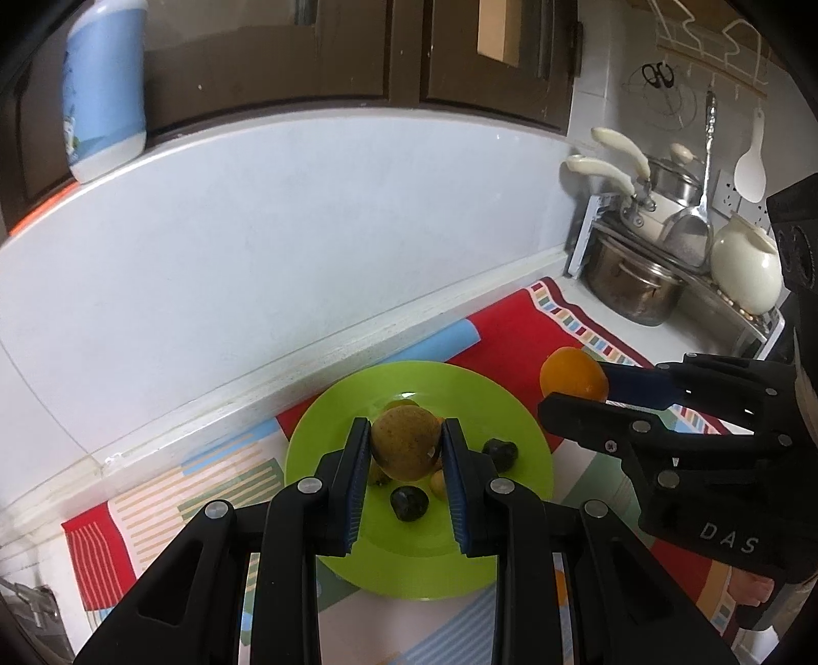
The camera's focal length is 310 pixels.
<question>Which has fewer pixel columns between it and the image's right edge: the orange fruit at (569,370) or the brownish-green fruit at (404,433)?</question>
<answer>the orange fruit</answer>
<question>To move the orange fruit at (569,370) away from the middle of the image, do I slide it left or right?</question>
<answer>right</answer>
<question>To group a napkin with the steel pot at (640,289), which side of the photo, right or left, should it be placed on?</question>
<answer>right</answer>
